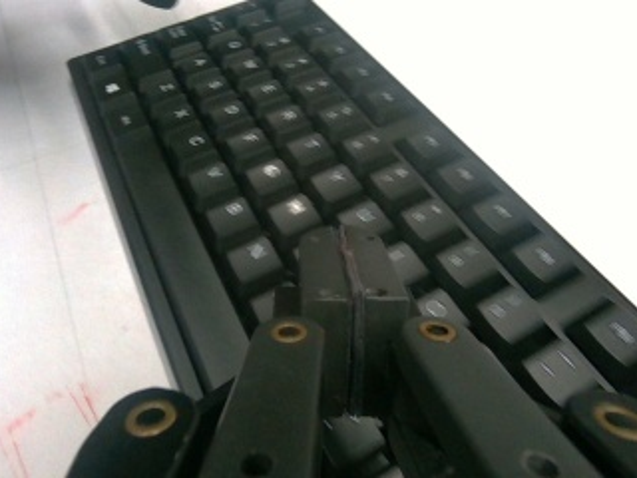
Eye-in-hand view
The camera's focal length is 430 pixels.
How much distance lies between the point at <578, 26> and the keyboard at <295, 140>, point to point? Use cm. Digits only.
19.0
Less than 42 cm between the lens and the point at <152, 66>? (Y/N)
Y
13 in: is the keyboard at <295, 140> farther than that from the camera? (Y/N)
N
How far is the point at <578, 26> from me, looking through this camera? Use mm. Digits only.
246
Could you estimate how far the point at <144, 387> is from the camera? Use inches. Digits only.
5.2
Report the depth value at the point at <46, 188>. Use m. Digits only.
0.176
